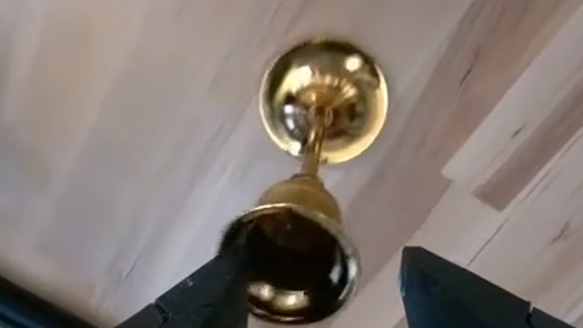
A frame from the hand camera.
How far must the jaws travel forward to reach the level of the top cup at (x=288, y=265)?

Along the gripper's pointing direction, the top cup at (x=288, y=265) lies ahead of the fingertips by 0.006 m.

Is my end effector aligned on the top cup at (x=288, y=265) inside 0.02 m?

Yes

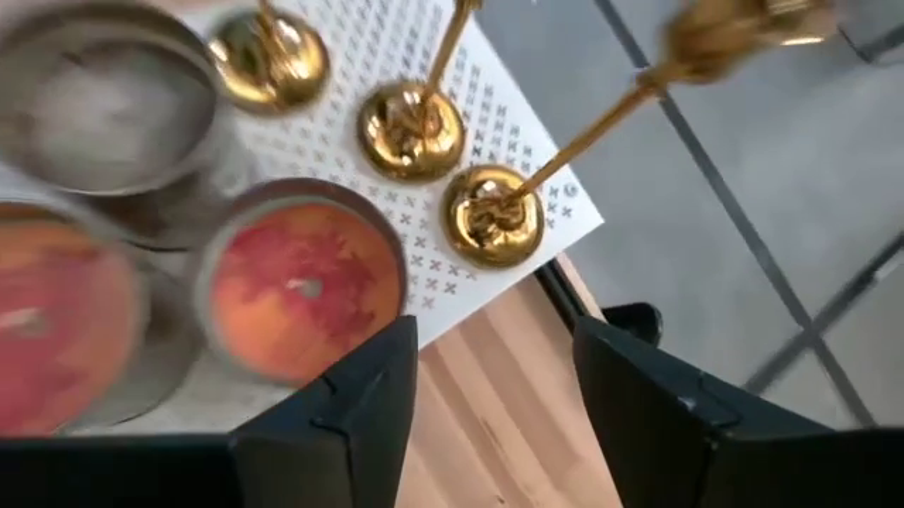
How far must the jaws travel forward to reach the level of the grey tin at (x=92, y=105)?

Along the gripper's pointing direction, the grey tin at (x=92, y=105) lies ahead of the fingertips by 0.078 m.

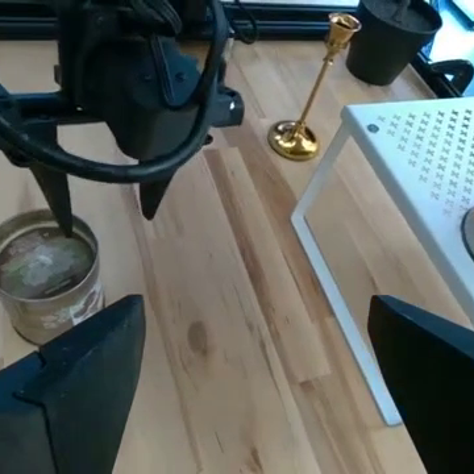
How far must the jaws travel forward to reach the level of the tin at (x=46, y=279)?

Along the gripper's pointing direction, the tin at (x=46, y=279) lies ahead of the fingertips by 0.179 m.

